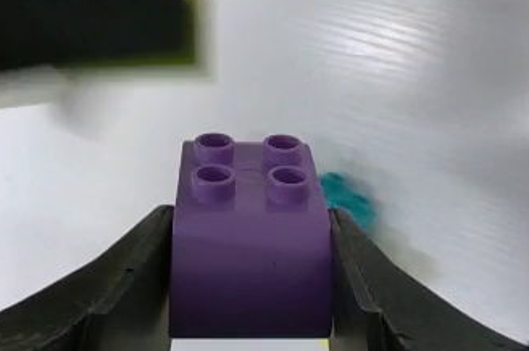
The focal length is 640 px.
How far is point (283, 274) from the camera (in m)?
0.121
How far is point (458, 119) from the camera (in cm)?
25.6
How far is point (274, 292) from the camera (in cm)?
12.1
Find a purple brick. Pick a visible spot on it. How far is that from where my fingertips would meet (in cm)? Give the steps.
Where the fingertips would meet: at (252, 223), depth ≈ 14.9 cm
Purple brick: at (250, 266), depth ≈ 12.1 cm
Ahead = object depth - fingertip depth = 12.1 - 14.9 = -2.8 cm
Right of the fingertips ≈ 0.1 cm
Down from the fingertips ≈ 0.5 cm
Distance = √(ahead² + right² + down²) = √((-2.8)² + 0.1² + 0.5²) = 2.8 cm
